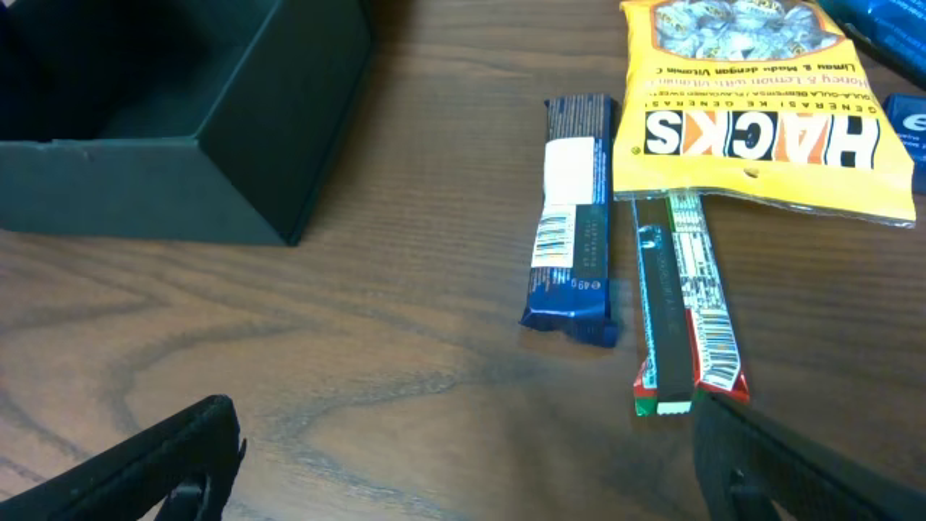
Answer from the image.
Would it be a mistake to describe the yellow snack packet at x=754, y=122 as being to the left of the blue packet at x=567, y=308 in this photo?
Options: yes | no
yes
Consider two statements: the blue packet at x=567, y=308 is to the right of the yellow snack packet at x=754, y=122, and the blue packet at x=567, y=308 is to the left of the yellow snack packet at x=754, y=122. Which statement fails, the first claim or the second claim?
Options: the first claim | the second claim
the first claim
